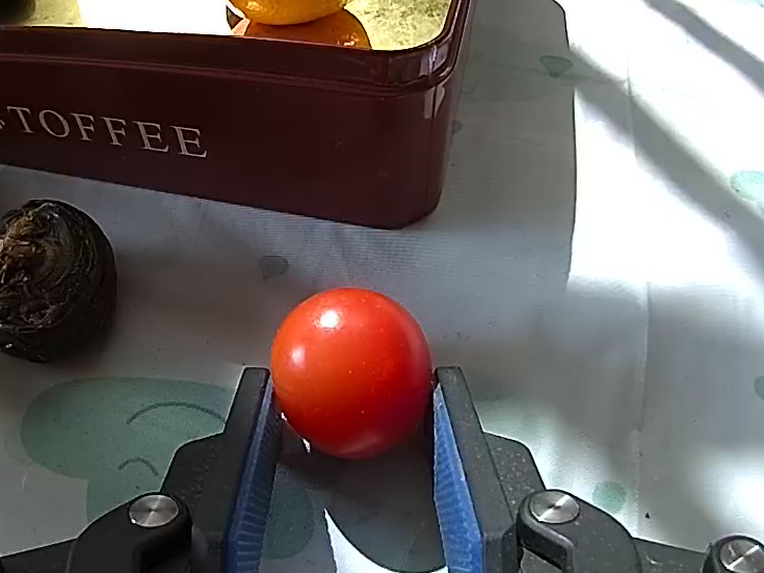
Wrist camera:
Sweeping the small dark fruit @ <40, 291> farther from the red cherry tomato @ <351, 357>: fingers go on which side of the small dark fruit @ <40, 291>, right or left, in the camera view? -> right
Loading items starting from the right side of the image, is the red cherry tomato @ <351, 357> loaded after or before the small dark fruit @ <40, 291>? -> before
